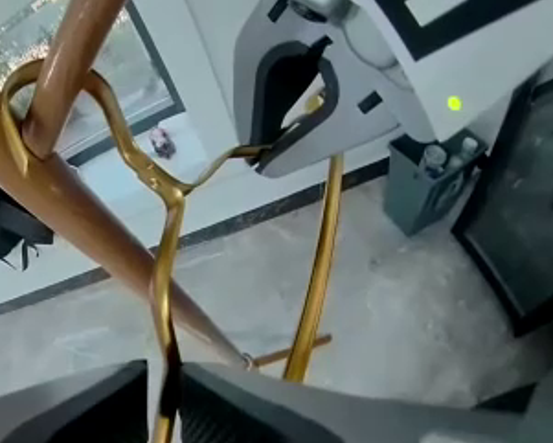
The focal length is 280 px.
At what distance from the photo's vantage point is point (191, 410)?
89 mm

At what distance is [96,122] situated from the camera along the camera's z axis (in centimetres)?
81.7

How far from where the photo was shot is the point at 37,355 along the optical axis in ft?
2.559

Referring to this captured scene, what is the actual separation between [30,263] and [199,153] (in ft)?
2.475

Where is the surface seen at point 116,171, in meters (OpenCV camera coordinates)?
(-0.491, -0.166, 0.765)

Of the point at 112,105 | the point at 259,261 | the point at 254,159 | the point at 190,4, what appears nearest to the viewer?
the point at 112,105

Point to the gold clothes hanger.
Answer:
(160, 274)

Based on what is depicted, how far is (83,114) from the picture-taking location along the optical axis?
78.3 cm

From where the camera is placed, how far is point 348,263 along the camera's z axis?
3.095 ft

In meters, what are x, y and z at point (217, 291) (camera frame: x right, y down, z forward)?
(-0.188, 0.238, 0.916)

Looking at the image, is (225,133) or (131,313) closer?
(225,133)

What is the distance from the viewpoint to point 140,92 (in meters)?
0.804

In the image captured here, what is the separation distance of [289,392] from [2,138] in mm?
140

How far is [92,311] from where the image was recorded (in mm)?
897

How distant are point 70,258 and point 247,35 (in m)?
1.000

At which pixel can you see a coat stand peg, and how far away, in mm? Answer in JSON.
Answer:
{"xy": [89, 15], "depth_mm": 62}

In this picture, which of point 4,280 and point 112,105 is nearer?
point 112,105

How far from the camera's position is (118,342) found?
0.830 metres

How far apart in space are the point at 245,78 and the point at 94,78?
97mm
